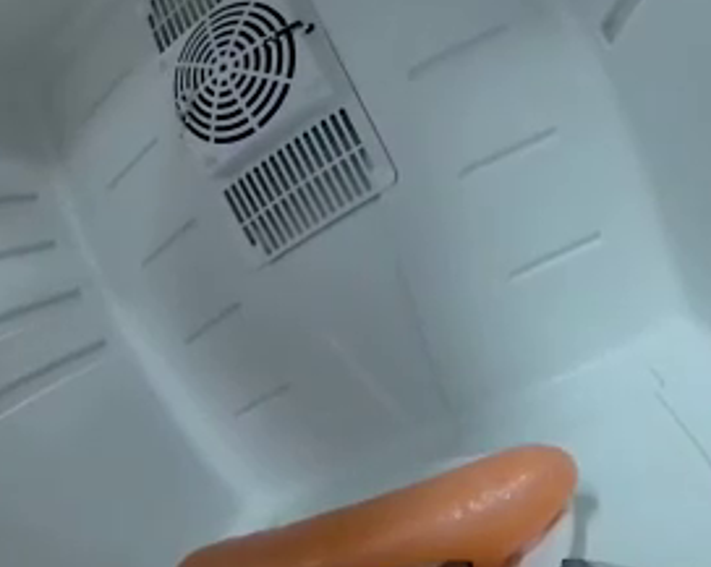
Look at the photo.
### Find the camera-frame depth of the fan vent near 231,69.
9.0 in

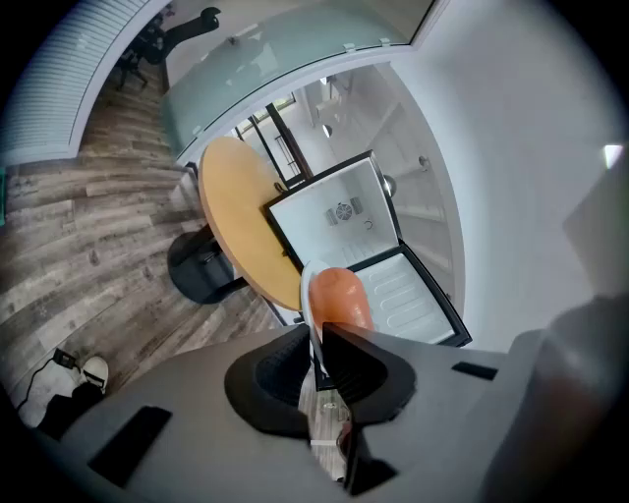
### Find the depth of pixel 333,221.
30.6 in

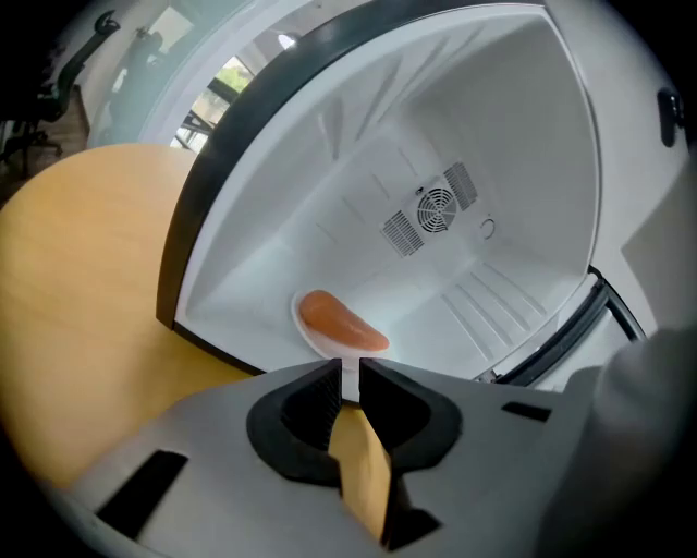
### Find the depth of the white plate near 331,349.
8.1 in

